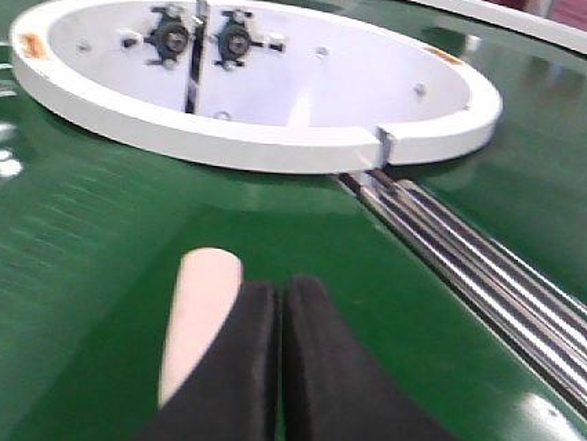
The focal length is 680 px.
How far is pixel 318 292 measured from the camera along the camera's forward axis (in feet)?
0.36

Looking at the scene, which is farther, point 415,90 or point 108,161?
point 415,90

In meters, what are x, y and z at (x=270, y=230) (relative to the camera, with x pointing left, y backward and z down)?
(0.020, -0.586, 0.008)

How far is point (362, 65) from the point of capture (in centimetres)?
114.1

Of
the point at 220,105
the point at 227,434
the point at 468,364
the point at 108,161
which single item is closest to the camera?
the point at 227,434

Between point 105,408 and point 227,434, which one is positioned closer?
point 227,434

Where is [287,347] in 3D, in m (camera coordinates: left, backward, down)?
(0.001, -0.104, 0.019)

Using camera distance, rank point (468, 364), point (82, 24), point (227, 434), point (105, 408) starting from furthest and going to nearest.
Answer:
point (82, 24), point (468, 364), point (105, 408), point (227, 434)

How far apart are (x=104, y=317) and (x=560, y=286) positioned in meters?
0.38

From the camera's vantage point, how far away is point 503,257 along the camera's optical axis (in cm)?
62.3

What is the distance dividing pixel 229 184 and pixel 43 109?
0.754 ft

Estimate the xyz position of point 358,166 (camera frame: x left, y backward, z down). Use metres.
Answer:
(-0.067, -0.700, -0.055)

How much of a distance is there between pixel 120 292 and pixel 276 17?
2.590ft

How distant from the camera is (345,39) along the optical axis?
1147 mm

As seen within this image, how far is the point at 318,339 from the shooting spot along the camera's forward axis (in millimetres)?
97

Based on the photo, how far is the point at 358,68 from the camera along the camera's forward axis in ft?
3.76

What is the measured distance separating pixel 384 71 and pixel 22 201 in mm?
715

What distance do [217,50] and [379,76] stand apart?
0.914 ft

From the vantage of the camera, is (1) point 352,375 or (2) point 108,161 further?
(2) point 108,161

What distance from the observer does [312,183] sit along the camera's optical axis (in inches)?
26.60

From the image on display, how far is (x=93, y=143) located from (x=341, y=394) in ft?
2.04

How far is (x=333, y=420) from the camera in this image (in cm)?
7.7

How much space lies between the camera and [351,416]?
77 millimetres
